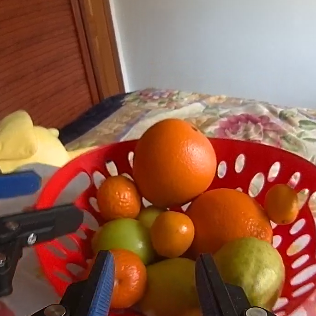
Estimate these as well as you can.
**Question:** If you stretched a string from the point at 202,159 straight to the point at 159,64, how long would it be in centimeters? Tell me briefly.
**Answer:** Estimated: 205.7 cm.

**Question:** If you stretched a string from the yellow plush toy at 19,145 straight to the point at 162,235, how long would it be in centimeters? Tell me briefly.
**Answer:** Estimated: 57.5 cm.

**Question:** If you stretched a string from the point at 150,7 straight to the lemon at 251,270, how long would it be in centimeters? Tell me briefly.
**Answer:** Estimated: 214.5 cm.

